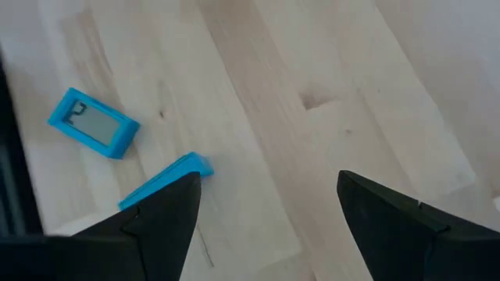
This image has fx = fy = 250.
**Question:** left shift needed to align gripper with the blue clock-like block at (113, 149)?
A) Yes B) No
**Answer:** A)

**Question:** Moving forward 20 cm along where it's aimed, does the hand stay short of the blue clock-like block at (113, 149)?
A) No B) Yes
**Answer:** A)

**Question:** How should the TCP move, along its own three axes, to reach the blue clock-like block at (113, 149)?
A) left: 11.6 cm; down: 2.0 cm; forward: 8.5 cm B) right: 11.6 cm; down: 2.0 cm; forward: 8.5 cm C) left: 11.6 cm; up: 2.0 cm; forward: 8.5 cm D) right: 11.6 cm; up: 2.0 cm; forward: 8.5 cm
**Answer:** A)

